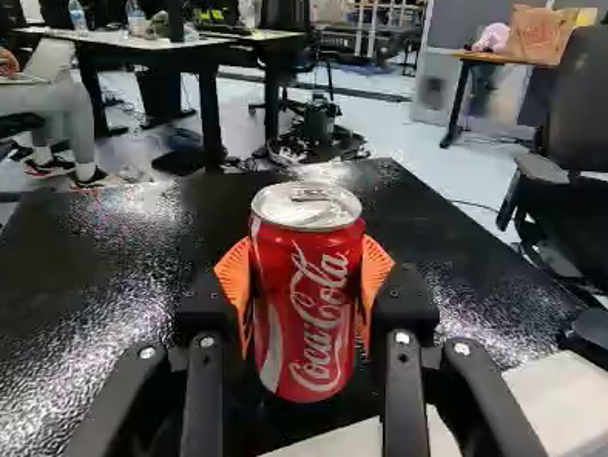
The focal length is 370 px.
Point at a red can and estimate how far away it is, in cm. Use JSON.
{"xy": [307, 224], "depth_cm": 16.5}
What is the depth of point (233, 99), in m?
4.06
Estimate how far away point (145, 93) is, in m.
3.36
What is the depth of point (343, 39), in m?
5.90
